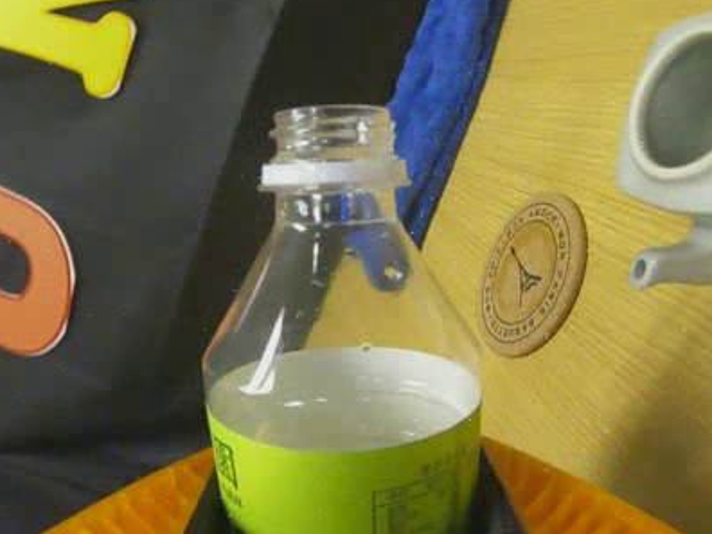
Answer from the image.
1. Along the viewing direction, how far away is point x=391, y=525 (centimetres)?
Around 9.7 cm.
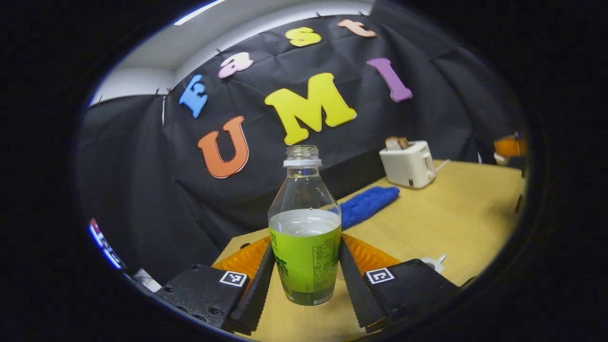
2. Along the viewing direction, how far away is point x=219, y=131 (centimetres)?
Around 62.4 cm.
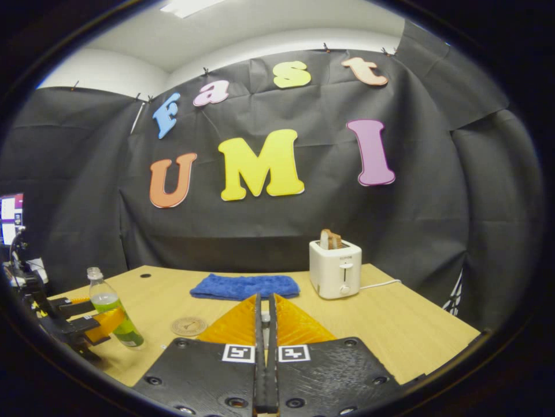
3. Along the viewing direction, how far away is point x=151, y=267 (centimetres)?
Around 79.5 cm.
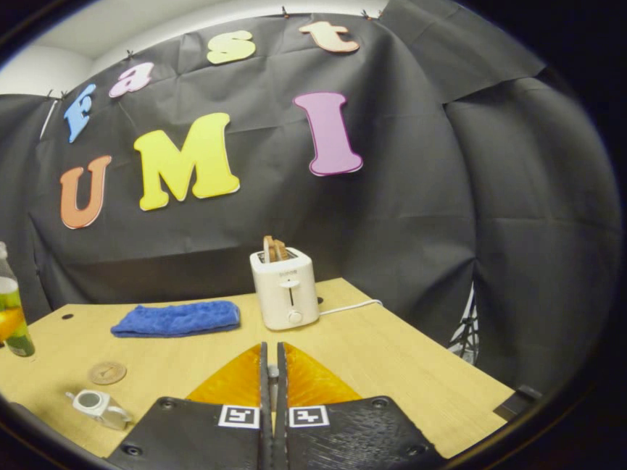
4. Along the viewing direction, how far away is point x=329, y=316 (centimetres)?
Around 48.5 cm.
